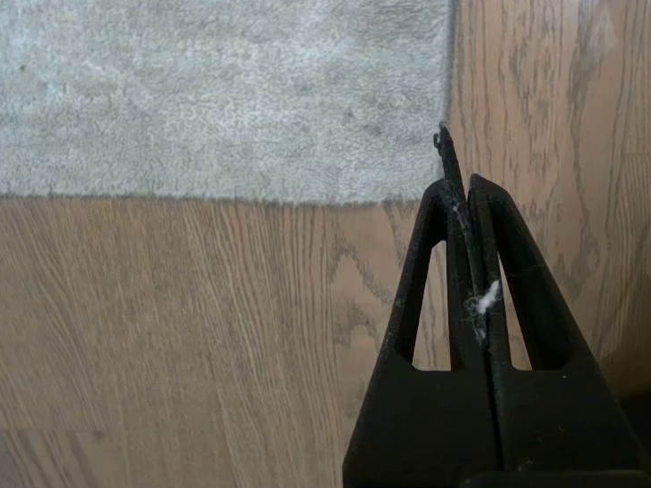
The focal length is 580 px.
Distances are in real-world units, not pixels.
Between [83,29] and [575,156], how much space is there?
403 millimetres

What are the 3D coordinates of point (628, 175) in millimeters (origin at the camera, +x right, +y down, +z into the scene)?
(255, -57, 452)

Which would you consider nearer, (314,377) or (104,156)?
(104,156)

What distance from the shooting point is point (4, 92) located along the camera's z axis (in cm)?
50.8

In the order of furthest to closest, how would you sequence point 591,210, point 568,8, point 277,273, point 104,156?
point 277,273 > point 104,156 > point 591,210 > point 568,8

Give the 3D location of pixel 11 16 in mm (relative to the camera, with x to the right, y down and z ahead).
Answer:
(-239, -176, 476)

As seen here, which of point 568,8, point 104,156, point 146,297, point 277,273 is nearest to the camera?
point 568,8

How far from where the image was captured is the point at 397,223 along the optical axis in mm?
510

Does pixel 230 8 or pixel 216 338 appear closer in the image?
pixel 230 8

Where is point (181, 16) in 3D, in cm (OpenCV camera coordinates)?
(-10.6, -17.1, 44.8)

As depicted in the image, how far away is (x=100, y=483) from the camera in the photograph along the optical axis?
0.735 meters

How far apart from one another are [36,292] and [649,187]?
23.07 inches

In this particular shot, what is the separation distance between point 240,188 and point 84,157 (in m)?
0.137

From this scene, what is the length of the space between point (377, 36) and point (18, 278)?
0.428 m

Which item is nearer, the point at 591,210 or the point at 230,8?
the point at 230,8

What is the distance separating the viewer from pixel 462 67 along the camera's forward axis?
0.439 m

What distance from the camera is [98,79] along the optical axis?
1.592ft

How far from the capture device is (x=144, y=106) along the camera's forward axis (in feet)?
1.596

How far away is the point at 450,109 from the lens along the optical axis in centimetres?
45.5

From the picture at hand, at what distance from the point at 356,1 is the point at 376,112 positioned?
8.2cm

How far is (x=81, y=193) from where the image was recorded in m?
0.540

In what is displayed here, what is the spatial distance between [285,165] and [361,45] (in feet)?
0.373

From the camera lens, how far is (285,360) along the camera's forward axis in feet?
1.972
